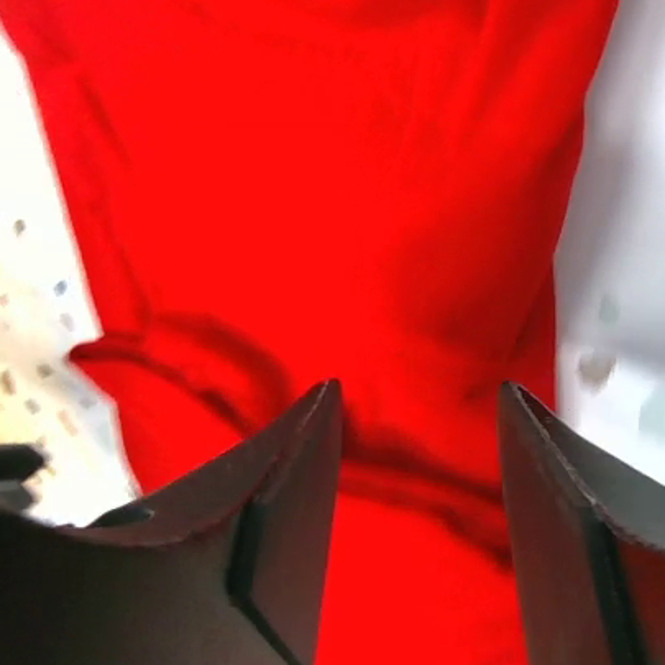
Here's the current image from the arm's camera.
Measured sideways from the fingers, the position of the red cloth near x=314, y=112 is 2.7 cm left.
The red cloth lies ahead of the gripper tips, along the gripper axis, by 6.8 cm.
